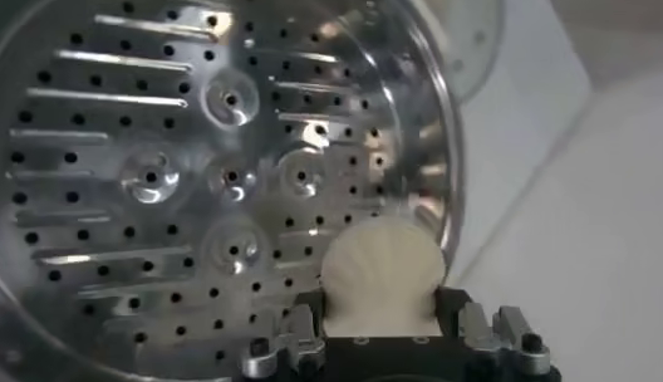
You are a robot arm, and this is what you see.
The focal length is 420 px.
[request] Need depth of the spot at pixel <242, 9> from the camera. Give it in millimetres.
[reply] 293 mm from the camera.
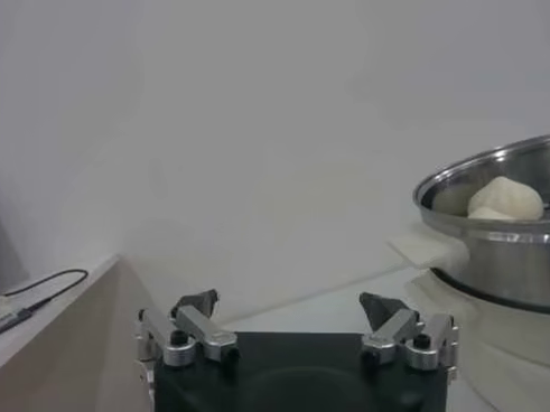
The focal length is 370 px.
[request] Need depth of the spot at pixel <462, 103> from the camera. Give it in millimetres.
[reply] 650 mm from the camera.
